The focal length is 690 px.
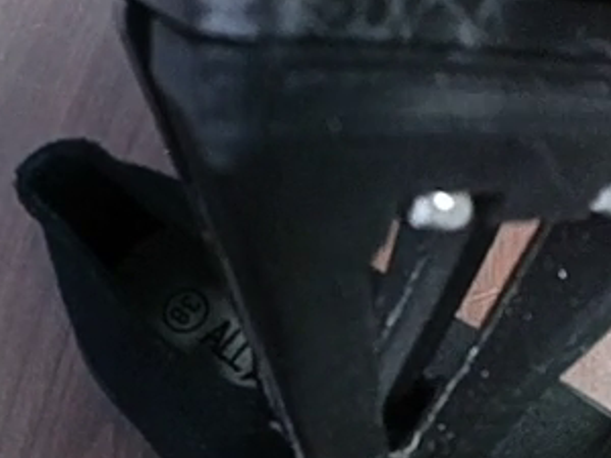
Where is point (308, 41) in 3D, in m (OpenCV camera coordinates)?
(0.000, -0.011, 0.041)

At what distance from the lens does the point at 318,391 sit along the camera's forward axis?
0.067 m

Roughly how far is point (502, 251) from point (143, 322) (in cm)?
11.1

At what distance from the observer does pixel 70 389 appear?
19.7 centimetres

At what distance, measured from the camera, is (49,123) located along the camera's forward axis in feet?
0.859

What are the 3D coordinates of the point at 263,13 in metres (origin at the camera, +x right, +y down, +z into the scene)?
(-0.002, -0.013, 0.041)

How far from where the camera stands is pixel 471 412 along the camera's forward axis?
8.4 cm

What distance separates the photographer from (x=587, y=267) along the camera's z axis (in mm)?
75

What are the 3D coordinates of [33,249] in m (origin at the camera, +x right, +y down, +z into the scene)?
(-0.096, 0.007, 0.229)

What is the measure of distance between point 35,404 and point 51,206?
0.083 metres

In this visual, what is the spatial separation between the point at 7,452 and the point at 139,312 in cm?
9.2

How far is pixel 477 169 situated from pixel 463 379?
0.144 ft

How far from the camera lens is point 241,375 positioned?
13.7cm

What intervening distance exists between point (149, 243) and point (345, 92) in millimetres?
128

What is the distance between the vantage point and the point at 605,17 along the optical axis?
0.047 metres

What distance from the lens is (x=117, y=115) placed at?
25.6cm

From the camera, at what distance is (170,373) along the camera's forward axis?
0.440 ft
